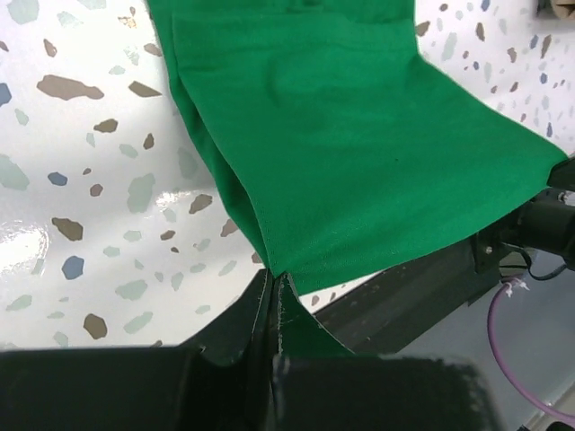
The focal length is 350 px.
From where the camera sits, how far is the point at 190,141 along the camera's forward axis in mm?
235

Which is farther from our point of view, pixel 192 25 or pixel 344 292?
pixel 344 292

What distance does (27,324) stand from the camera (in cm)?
21.5

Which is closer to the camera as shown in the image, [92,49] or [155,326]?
[92,49]

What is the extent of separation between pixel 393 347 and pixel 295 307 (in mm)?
340

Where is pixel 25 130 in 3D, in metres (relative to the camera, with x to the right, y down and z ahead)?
(-0.147, -0.048, 0.190)

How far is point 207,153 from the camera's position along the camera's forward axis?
220mm

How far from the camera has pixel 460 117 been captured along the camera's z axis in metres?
0.249

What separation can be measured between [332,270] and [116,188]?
0.149 m

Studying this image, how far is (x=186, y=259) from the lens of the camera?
0.256 m

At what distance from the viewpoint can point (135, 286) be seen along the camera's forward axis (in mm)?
242

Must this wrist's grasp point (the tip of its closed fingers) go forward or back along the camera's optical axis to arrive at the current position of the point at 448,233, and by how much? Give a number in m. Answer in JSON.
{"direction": "forward", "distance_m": 0.038}

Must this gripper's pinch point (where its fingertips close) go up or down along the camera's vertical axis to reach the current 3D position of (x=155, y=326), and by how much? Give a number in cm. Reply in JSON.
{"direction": "down", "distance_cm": 5.5}

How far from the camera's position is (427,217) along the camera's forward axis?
0.589ft

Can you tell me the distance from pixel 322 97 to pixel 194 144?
0.095 m

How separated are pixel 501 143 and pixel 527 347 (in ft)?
1.692

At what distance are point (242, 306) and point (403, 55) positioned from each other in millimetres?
274

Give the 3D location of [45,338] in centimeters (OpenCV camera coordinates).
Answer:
(-15.9, 7.7, 22.2)

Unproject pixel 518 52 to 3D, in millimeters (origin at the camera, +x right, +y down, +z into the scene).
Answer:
(249, -184, 383)

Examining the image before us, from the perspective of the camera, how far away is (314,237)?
0.505 ft

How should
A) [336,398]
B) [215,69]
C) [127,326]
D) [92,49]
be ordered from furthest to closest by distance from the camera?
[127,326], [215,69], [92,49], [336,398]

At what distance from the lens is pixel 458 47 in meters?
0.335

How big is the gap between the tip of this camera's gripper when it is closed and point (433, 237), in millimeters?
89

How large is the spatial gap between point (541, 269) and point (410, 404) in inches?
23.58

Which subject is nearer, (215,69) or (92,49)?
(92,49)

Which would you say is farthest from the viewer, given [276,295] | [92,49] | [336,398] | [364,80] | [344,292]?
[344,292]

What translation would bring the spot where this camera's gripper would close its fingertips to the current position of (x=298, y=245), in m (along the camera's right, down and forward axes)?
(0.010, -0.013, 0.003)
